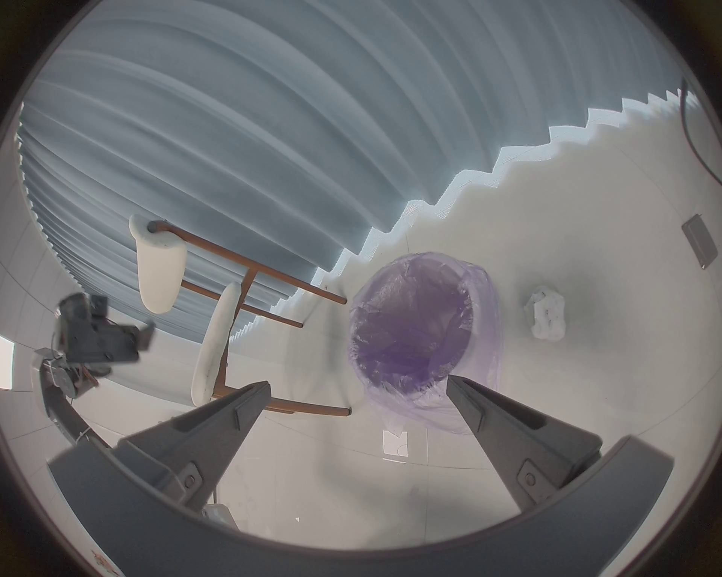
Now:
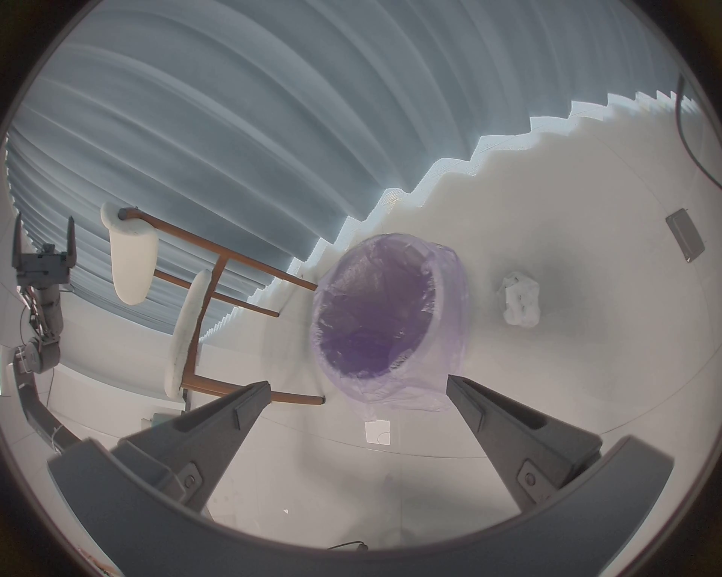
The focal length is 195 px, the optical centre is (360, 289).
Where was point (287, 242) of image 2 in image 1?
[314, 254]
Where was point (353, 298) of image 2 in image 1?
[387, 314]
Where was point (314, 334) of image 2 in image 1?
[350, 349]
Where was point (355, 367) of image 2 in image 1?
[393, 382]
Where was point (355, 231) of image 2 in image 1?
[379, 243]
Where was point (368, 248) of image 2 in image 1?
[402, 266]
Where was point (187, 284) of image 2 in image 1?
[217, 296]
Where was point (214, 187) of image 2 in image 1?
[241, 201]
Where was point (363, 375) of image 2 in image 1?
[401, 389]
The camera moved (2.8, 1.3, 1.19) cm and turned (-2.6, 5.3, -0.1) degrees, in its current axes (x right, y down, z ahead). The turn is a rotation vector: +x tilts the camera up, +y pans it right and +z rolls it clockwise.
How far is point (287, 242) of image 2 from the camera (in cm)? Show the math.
Match in image 1: (314, 254)
Lens distortion: small
Corrected for the turn = (314, 254) rotated by (2.6, -5.3, 0.1) degrees = (294, 244)
Disparity in x = 294 − 287 = 7 px, too small to triangulate
Depth ≈ 83.4 cm
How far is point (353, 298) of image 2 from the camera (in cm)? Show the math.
Match in image 1: (387, 314)
Lens distortion: small
Corrected for the turn = (387, 314) rotated by (2.6, -5.3, 0.1) degrees = (369, 305)
Disparity in x = 369 − 353 = 16 px
Pixels from centre = 369 − 360 = 9 px
Depth = (focal length × move right − pixels from centre × move ahead) / disparity = (195 × 2.8 − 9 × 1.19) / 16 = (546 − 10.71) / 16 = 535.29 / 16 = 33.5 cm
